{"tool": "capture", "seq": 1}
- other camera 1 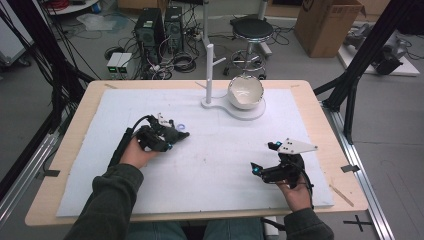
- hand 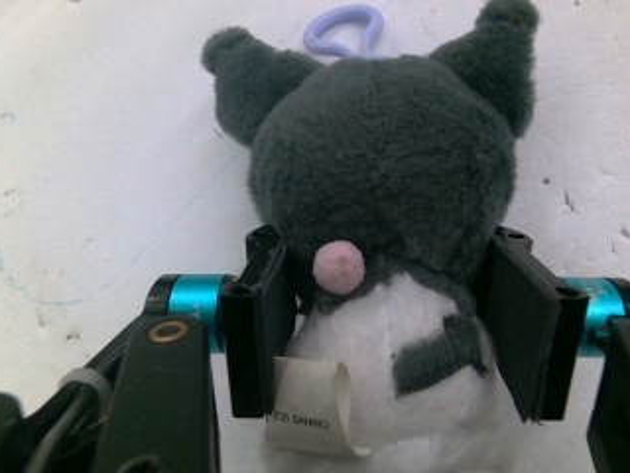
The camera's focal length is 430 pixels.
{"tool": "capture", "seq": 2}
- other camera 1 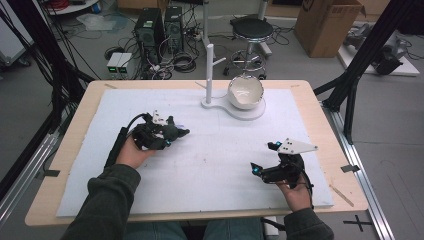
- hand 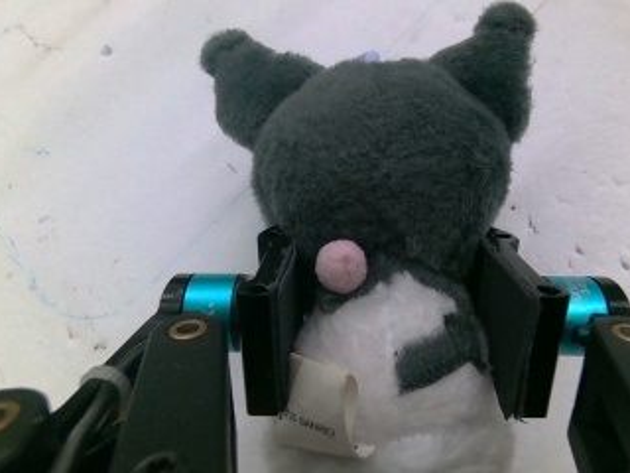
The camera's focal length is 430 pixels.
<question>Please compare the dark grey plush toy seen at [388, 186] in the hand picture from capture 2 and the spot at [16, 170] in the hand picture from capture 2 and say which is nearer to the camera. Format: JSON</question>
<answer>{"answer": "dark grey plush toy seen at [388, 186] in the hand picture from capture 2"}</answer>
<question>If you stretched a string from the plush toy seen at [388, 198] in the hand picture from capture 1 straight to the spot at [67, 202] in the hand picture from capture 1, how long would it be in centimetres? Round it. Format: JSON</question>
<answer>{"answer_cm": 14}</answer>
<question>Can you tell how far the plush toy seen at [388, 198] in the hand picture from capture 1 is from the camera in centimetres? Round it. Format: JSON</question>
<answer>{"answer_cm": 8}</answer>
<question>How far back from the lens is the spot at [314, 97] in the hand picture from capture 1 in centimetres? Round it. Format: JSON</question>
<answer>{"answer_cm": 8}</answer>
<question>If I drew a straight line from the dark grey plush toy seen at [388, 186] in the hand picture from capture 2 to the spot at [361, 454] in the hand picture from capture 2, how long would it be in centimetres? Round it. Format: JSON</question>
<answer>{"answer_cm": 5}</answer>
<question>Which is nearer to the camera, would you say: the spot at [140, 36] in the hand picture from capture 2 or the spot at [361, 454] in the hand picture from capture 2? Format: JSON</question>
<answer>{"answer": "spot at [361, 454] in the hand picture from capture 2"}</answer>
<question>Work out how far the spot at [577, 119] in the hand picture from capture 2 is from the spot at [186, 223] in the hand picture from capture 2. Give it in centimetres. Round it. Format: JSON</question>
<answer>{"answer_cm": 15}</answer>
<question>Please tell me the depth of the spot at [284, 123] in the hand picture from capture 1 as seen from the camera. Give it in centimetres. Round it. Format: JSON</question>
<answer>{"answer_cm": 8}</answer>
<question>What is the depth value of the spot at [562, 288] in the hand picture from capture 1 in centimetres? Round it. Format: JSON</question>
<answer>{"answer_cm": 7}</answer>
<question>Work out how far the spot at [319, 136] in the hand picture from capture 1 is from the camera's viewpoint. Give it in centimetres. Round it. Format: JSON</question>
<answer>{"answer_cm": 8}</answer>
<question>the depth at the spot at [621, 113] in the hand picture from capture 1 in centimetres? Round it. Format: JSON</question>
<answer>{"answer_cm": 12}</answer>
